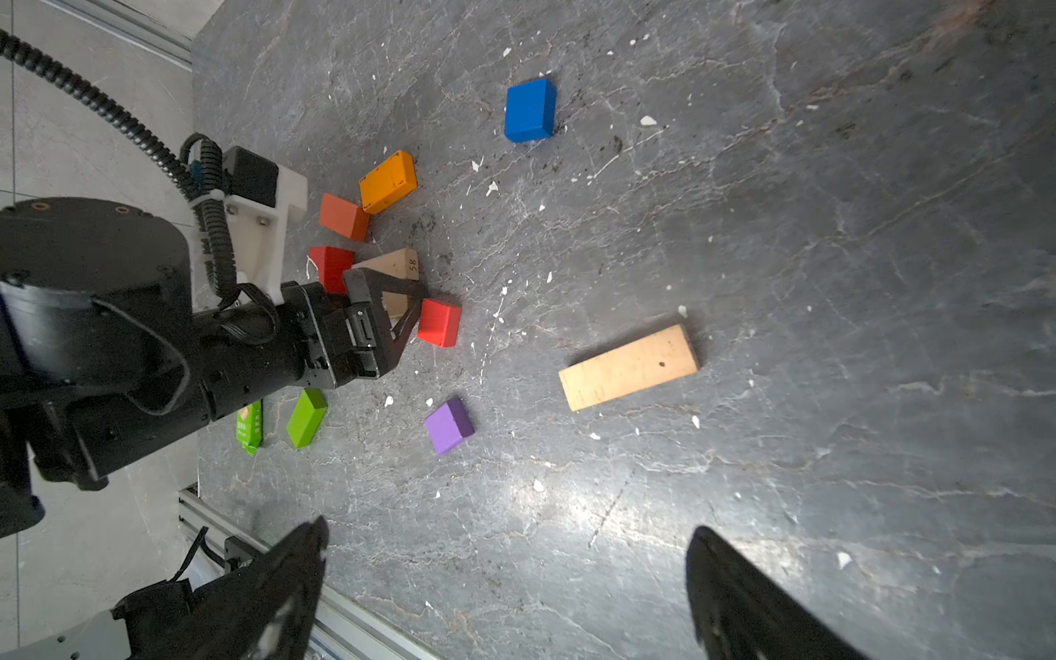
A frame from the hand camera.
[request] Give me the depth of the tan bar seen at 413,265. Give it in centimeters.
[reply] About 31.3 cm.
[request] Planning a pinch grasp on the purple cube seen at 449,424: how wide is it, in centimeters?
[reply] About 3.5 cm.
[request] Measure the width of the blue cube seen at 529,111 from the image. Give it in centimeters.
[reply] About 3.3 cm.
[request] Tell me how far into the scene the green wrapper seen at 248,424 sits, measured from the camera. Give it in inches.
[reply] About 18.4 in.
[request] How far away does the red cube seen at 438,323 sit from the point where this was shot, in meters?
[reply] About 0.285 m.
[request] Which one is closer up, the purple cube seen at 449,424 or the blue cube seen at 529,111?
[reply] The blue cube.
